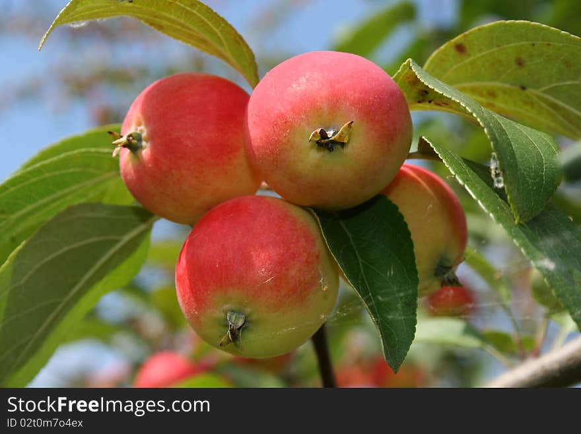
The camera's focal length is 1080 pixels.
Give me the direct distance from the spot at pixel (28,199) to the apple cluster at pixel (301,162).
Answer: roughly 10.1 centimeters
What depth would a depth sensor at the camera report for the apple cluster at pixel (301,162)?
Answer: roughly 28.2 centimeters
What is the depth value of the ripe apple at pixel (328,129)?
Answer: roughly 27.8 centimeters
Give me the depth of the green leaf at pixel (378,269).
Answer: roughly 29.6 centimeters
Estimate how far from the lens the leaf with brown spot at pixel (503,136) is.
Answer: roughly 27.0 centimeters
